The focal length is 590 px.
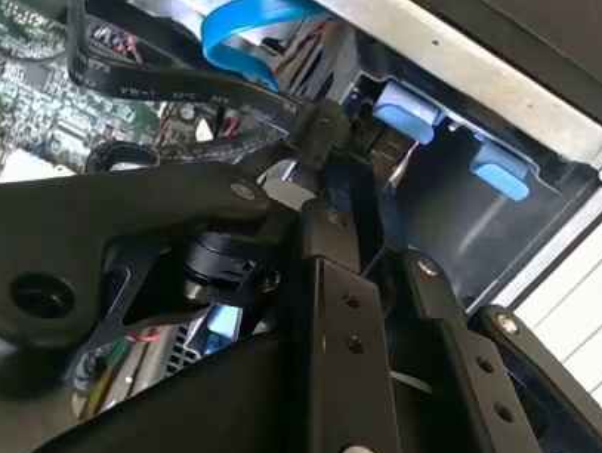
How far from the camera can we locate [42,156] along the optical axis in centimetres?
31.5

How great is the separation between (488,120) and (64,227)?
106mm

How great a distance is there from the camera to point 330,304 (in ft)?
0.32

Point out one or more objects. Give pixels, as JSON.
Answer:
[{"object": "black wire", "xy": [148, 80]}, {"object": "blue flat cable", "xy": [259, 21]}]

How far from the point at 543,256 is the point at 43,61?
24.5 centimetres

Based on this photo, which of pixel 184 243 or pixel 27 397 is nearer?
pixel 27 397

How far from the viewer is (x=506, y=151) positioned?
158 millimetres

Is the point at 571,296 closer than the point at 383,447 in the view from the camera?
No

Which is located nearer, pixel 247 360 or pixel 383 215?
pixel 247 360

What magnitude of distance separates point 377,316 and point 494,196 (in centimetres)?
11.9

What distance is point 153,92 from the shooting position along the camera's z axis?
115mm

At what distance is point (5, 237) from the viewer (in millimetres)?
78

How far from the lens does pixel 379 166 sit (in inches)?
6.47

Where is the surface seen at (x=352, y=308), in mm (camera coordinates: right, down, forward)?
(9, 14, 98)

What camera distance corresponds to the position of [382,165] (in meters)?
0.16

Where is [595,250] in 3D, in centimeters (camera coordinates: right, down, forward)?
(18.1, 1.5, 35.4)

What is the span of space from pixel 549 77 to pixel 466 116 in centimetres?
2.4

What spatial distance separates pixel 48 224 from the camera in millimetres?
84
